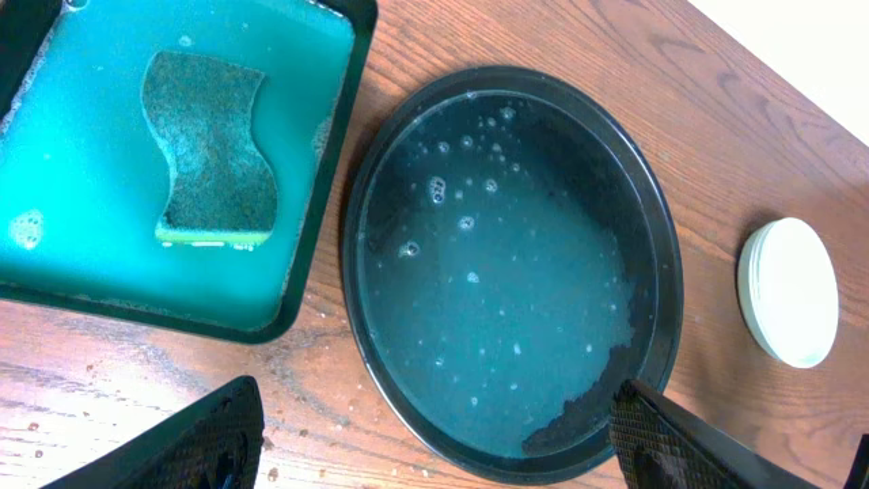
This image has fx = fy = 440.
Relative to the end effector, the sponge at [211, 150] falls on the left.
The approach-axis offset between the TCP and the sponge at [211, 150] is 7.8 in.
